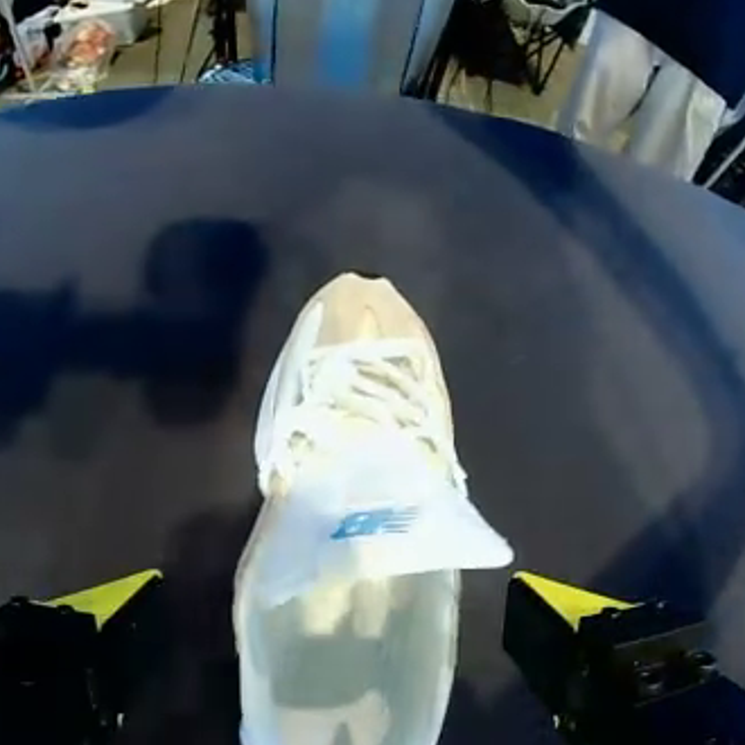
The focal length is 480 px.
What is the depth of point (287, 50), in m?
0.63
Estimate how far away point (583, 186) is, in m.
0.40
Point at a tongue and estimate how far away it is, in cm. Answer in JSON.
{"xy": [378, 513], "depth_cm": 12.7}
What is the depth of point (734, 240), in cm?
43.2
